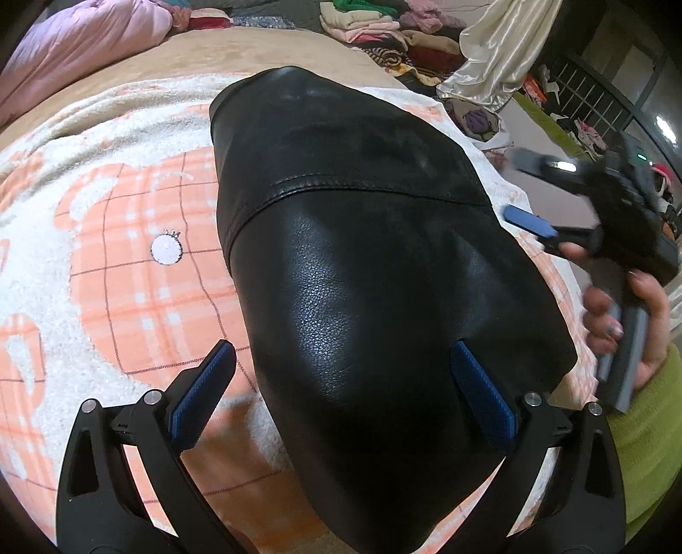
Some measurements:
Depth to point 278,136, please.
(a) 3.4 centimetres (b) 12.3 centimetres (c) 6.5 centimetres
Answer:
b
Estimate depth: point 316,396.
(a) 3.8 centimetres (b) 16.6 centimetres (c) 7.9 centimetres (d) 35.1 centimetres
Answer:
c
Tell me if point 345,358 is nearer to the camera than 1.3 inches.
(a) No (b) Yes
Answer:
a
